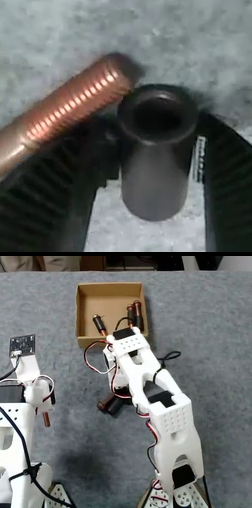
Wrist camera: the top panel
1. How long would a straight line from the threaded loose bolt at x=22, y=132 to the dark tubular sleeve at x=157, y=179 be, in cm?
About 3.4 centimetres
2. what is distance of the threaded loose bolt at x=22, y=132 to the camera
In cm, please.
About 11.0 centimetres
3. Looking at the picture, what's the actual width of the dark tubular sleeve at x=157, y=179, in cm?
About 1.5 centimetres
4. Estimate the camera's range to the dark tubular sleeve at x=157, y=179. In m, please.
About 0.105 metres
